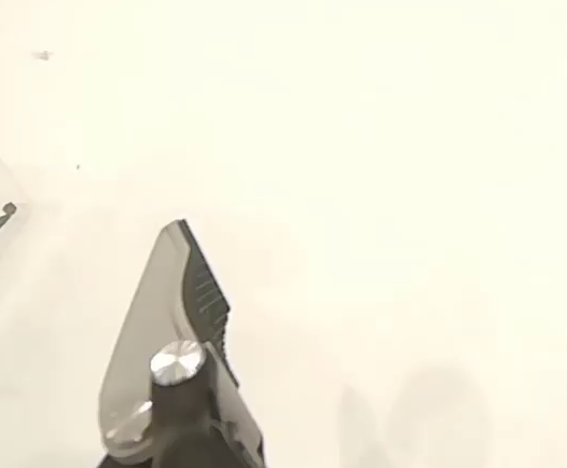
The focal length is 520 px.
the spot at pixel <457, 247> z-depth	248 millimeters
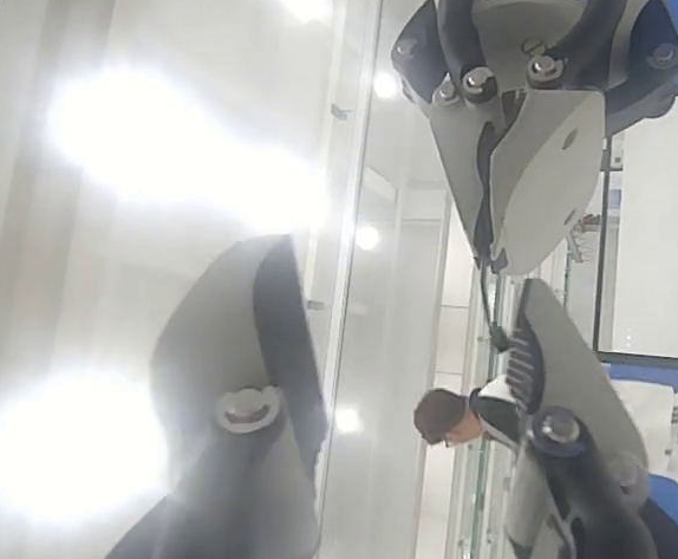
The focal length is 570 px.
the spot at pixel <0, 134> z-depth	4163 millimeters
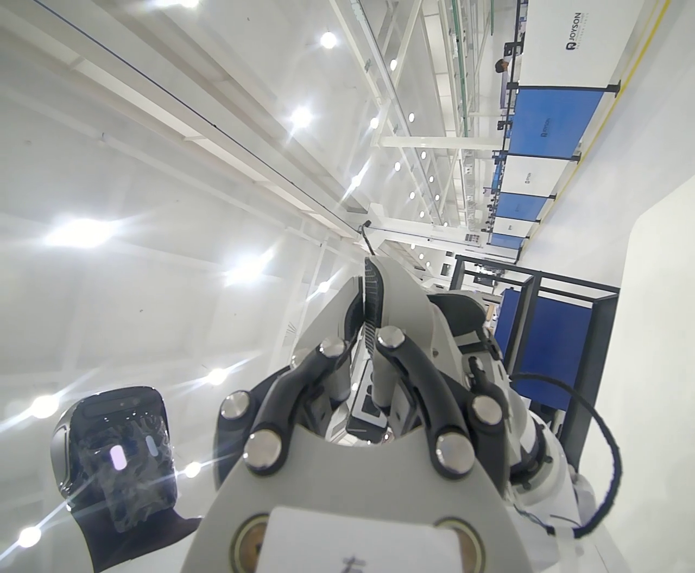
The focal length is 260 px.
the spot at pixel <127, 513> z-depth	331 millimeters
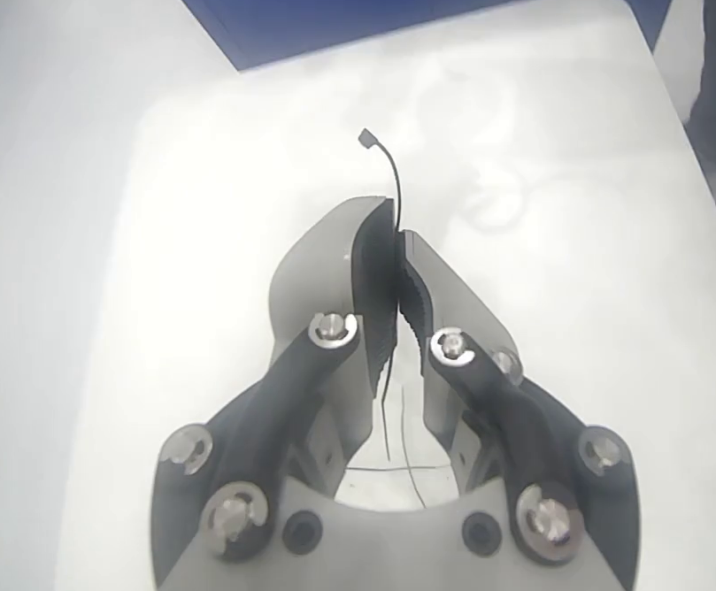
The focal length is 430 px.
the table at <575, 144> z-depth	351 millimeters
